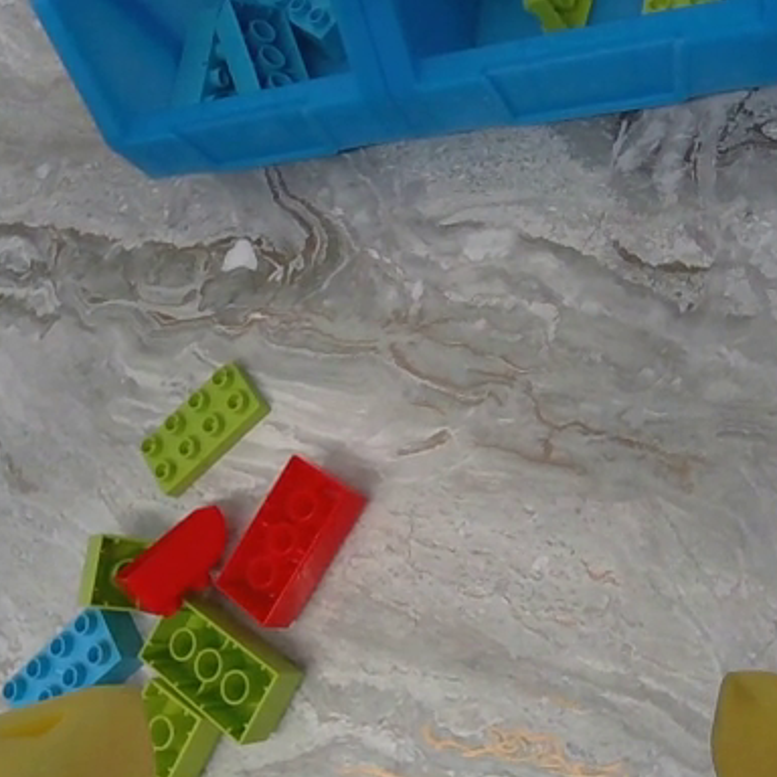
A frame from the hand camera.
Printed on a clear overhead transparency and flipped over, which side of the light blue lego at 92,650 would the red lego at 308,512 show up on, right or left?
left

If a divider is placed between the light blue lego at 92,650 and the green brick at 227,405, on which side of it in the image does the light blue lego at 92,650 end up, left or right?
left

If I nudge the green brick at 227,405 horizontally to decrease its separation from the gripper, does it move left or right?
right

